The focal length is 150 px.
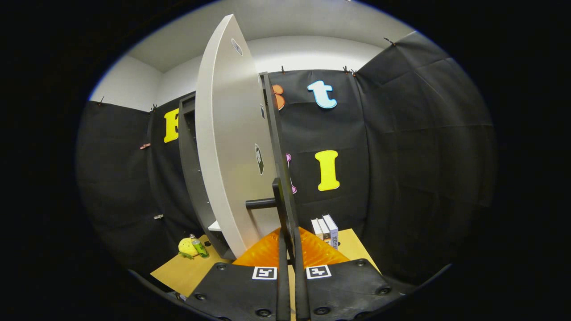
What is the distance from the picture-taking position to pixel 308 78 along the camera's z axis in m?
0.88

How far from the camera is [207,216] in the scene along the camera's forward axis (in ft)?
1.61

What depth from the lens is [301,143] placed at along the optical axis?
3.051ft

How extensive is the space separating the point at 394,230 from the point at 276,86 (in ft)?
4.77

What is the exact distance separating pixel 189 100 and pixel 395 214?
4.445 feet

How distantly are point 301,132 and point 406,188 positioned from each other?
80.5 cm

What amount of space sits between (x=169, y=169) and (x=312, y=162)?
3.296 feet

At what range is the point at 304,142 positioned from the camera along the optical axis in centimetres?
93.1

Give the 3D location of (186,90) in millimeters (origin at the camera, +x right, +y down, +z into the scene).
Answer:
(-831, -708, 806)

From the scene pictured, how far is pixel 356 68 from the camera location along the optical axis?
888mm

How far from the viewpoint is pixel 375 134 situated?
89.4 cm

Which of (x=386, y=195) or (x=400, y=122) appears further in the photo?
(x=386, y=195)

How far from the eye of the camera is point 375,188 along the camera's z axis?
37.19 inches

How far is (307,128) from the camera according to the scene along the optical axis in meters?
0.92

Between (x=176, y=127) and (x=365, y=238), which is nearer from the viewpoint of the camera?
(x=176, y=127)

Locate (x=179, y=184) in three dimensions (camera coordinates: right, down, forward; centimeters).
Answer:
(-75.5, 14.6, 79.6)

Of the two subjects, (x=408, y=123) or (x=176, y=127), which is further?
(x=176, y=127)
